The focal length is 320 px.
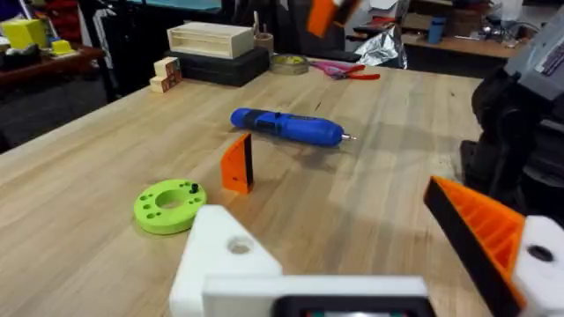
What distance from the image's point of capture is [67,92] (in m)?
2.942

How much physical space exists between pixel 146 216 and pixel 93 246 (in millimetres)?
64

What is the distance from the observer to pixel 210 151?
53.5 cm

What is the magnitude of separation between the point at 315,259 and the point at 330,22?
0.260 metres

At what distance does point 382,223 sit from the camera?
0.399 metres

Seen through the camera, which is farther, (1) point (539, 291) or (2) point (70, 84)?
(2) point (70, 84)

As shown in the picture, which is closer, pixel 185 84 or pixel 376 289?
pixel 376 289

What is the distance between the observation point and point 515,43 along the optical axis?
168.1 centimetres

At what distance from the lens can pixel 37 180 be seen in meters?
0.467

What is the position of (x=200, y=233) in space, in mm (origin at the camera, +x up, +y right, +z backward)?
(-33, -36, -146)

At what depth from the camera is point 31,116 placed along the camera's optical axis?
2522mm

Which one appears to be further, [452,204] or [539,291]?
[452,204]

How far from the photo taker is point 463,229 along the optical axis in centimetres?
18.5

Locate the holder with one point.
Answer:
(226,255)

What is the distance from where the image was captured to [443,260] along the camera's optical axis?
1.158ft

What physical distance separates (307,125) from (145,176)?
0.866ft

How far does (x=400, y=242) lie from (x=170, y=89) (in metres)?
0.622

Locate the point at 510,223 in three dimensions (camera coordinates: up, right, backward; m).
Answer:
(-0.030, 0.114, -0.158)
